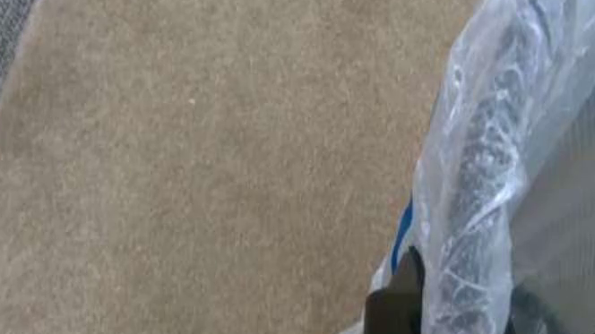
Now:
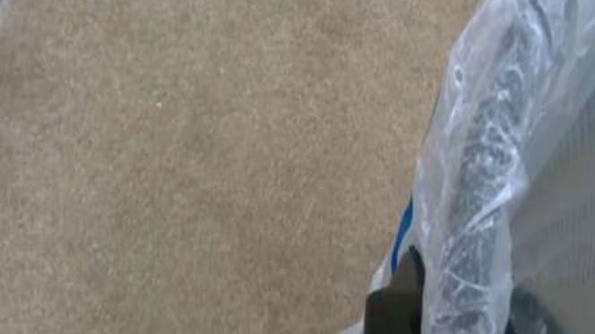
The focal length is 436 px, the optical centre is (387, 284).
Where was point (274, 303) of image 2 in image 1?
[317, 294]
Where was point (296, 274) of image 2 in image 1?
[337, 263]
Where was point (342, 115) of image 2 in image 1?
[375, 96]
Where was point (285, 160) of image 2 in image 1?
[320, 148]
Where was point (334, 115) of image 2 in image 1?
[367, 97]
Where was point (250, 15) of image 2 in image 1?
[276, 1]
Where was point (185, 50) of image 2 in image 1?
[214, 43]
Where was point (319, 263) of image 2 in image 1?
[359, 251]
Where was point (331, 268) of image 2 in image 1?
[372, 254]
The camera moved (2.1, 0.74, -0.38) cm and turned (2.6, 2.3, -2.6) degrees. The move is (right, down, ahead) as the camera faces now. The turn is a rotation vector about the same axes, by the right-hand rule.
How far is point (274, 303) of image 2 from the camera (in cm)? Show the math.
Same point in image 1: (317, 294)
Lens distortion: small
Without the rotation = (317, 294) rotated by (-2.6, -2.3, 2.6) degrees = (298, 310)
Disparity in x = 298 − 274 = 24 px
Pixels from centre = 298 − 387 = -89 px
Depth = (focal length × move right − pixels from centre × move ahead) / disparity = (436 × 2.1 − (-89) × (-0.38)) / 24 = (915.6 − 33.82) / 24 = 881.78 / 24 = 36.7 cm
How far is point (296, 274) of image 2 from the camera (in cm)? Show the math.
Same point in image 1: (337, 263)
Lens distortion: small
Without the rotation = (337, 263) rotated by (-2.6, -2.3, 2.6) degrees = (320, 280)
Disparity in x = 320 − 296 = 24 px
Pixels from centre = 320 − 387 = -67 px
Depth = (focal length × move right − pixels from centre × move ahead) / disparity = (436 × 2.1 − (-67) × (-0.38)) / 24 = (915.6 − 25.46) / 24 = 890.14 / 24 = 37.1 cm
